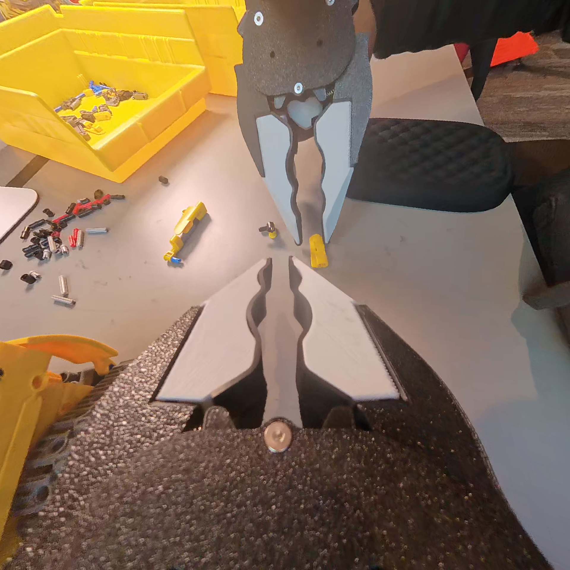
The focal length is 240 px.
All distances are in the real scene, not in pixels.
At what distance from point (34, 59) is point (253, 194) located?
444mm

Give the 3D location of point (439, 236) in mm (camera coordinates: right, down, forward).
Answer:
(142, -45, 220)

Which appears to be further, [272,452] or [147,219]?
[147,219]

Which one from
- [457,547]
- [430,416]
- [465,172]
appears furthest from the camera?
[465,172]

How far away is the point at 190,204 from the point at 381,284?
0.733 feet

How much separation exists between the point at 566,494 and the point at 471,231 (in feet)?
0.612

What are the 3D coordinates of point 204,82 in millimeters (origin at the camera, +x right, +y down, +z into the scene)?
(-111, -281, 332)

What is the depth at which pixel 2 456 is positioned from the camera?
0.270 ft

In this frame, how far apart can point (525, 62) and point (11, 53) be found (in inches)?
105.91

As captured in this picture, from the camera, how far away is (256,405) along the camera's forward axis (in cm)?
16.6

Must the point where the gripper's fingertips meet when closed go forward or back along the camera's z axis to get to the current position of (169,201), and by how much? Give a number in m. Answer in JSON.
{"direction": "forward", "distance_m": 0.127}

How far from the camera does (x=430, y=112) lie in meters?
0.314

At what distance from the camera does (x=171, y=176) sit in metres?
0.302

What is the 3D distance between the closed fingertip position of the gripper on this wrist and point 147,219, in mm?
201

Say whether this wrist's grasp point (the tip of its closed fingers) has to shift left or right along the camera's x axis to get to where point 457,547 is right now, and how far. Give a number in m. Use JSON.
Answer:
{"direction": "right", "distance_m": 0.028}

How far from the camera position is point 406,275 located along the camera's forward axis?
0.204 meters

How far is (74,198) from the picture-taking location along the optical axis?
0.298 meters

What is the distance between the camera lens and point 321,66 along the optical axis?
6.06 inches

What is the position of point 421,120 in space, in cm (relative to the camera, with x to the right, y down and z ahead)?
(15.5, -18.7, 27.3)

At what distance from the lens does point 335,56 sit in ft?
0.494

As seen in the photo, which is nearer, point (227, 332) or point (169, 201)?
point (227, 332)

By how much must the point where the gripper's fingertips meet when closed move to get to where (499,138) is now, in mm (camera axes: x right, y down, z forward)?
(224, -138, 96)

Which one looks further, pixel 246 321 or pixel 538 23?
pixel 538 23

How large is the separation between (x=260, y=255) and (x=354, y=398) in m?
0.180

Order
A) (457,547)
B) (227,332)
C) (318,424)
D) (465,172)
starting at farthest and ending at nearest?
1. (465,172)
2. (318,424)
3. (227,332)
4. (457,547)

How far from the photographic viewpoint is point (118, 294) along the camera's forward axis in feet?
0.730

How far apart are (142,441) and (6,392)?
3.01 inches
